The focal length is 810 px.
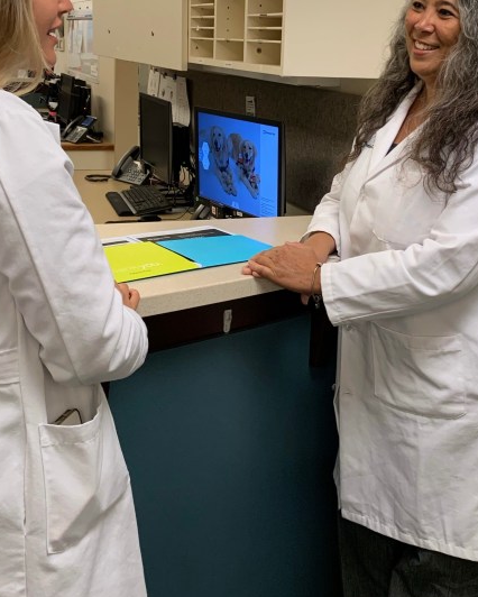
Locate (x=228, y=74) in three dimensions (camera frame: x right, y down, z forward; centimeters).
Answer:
(-4, -81, 293)

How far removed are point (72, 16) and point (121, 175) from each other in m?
2.42

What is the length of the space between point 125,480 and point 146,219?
6.49 ft

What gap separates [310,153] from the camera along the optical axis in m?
2.37

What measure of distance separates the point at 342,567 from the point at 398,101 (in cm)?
90

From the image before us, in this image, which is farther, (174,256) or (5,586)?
(174,256)

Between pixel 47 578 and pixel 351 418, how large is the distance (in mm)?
656

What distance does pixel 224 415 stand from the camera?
56.0 inches

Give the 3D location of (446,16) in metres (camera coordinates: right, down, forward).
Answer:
(0.32, -0.44, 1.26)

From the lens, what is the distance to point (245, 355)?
1.42 metres

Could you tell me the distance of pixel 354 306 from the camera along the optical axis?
1.25 meters

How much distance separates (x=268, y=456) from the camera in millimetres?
1525

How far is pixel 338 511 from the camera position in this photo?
5.38 feet

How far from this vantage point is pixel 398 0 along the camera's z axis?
1787mm

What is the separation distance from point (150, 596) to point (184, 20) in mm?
1623

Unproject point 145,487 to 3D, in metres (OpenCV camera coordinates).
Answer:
(-0.16, 0.32, 1.34)

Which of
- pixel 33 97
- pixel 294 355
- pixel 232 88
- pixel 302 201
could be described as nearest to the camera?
pixel 294 355

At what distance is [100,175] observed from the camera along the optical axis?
384 centimetres

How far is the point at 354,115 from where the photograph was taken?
6.98 ft

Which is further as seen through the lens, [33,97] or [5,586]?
[33,97]

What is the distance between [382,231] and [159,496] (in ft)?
1.90

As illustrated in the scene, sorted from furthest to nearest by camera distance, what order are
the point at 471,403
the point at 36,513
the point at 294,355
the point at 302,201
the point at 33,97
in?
the point at 33,97, the point at 302,201, the point at 294,355, the point at 471,403, the point at 36,513

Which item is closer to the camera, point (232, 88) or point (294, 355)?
point (294, 355)
